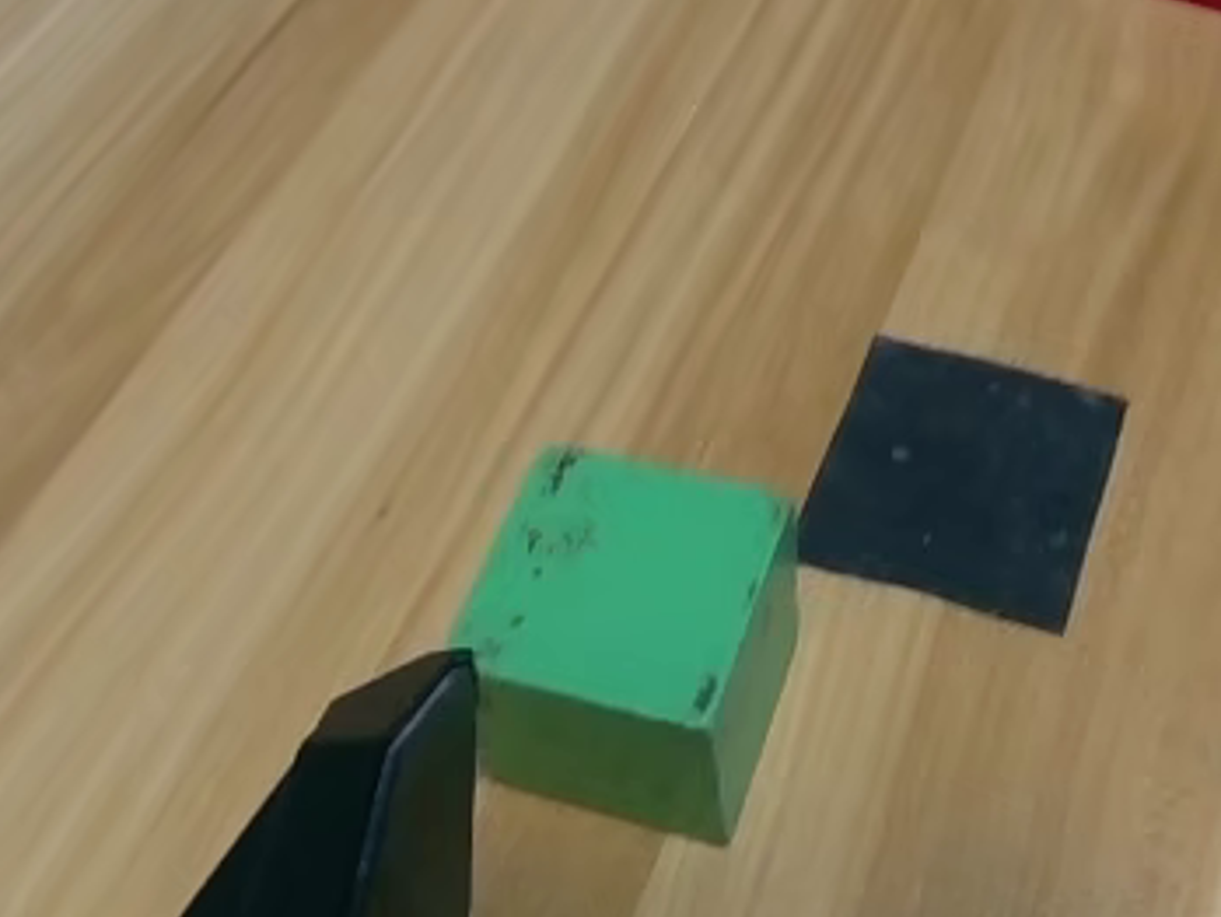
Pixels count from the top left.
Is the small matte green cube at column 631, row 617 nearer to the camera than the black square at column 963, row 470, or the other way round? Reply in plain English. The small matte green cube sits closer.
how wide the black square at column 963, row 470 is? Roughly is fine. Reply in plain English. Approximately 5 centimeters.
